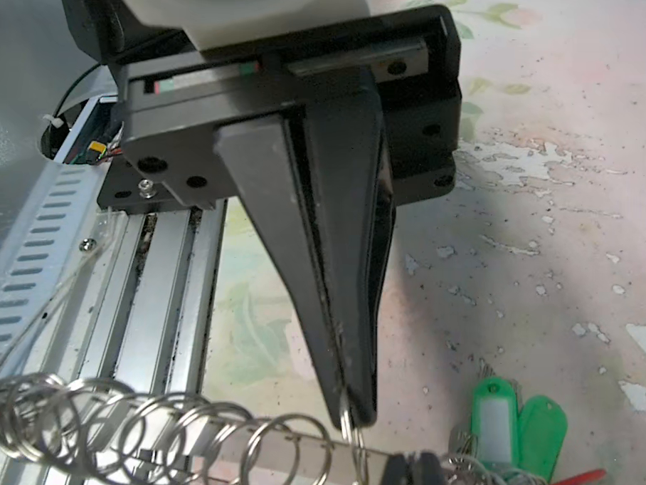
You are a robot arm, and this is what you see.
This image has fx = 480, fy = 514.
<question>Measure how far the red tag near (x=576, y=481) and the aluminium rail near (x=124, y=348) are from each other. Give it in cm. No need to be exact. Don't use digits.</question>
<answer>Twenty-five centimetres</answer>
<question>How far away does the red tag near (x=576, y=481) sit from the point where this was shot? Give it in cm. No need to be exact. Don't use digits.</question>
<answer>Twenty-one centimetres</answer>
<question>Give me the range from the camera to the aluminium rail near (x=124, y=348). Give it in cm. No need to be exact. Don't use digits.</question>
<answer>Thirty centimetres</answer>
